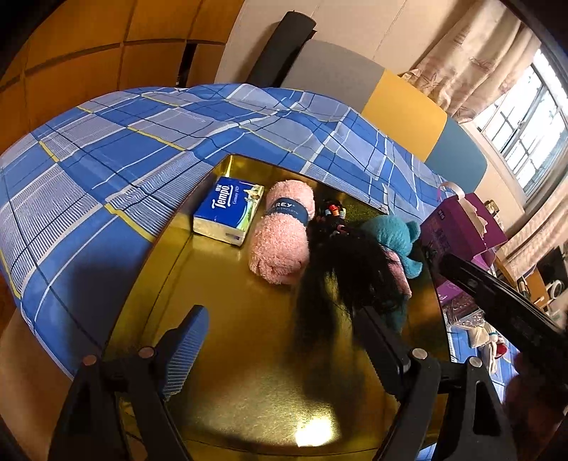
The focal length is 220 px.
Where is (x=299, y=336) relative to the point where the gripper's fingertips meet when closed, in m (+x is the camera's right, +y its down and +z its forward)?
(0.016, 0.043, 0.050)

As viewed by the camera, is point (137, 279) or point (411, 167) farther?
point (411, 167)

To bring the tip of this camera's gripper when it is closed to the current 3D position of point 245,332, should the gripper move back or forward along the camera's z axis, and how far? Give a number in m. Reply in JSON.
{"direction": "forward", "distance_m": 0.038}

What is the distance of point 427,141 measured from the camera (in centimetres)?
76.0

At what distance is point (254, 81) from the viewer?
2.814 ft

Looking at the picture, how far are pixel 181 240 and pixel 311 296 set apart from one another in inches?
5.26

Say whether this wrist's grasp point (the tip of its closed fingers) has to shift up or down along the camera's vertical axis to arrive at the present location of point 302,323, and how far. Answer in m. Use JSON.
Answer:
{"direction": "down", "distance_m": 0.033}

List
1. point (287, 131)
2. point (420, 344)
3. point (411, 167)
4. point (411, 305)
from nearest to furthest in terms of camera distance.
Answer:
point (420, 344)
point (411, 305)
point (287, 131)
point (411, 167)

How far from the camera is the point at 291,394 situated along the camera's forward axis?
0.145m

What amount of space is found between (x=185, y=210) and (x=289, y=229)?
9.4 centimetres

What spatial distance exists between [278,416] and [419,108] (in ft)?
3.757

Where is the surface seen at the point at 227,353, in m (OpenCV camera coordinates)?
(-0.043, 0.082, 0.152)

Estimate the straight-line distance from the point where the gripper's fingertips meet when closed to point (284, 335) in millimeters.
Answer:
62

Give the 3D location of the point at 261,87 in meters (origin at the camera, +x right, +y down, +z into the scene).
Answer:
(-0.104, -0.807, 0.870)

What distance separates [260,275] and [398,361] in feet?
0.478

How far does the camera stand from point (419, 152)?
797mm

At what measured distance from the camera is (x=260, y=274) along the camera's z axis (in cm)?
19.2

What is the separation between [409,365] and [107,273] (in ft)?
0.722

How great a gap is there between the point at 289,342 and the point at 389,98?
1.032 meters

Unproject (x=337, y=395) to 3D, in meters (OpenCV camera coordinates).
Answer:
(0.048, 0.129, 0.154)

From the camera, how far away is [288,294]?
0.202m

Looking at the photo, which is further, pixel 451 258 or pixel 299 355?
pixel 299 355

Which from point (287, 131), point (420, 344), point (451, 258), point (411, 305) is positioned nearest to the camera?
point (451, 258)

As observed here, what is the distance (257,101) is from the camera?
555mm

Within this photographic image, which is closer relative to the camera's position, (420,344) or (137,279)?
(137,279)

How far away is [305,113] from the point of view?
1.957 feet

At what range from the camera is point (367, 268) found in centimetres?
17.1
